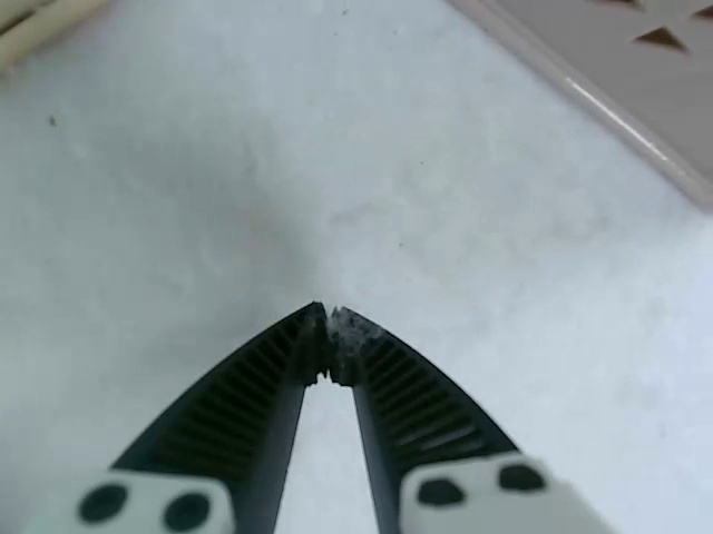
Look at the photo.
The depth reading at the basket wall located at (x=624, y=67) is one hundred forty-one millimetres.
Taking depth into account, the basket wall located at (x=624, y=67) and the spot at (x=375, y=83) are seventy millimetres apart.
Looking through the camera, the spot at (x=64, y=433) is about one hundred twenty-six millimetres away.
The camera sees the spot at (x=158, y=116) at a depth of one hundred thirty-three millimetres.
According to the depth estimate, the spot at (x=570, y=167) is one hundred sixty-four millimetres from the camera.
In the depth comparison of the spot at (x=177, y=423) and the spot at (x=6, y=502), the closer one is the spot at (x=177, y=423).
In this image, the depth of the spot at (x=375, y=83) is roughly one hundred forty-eight millimetres.
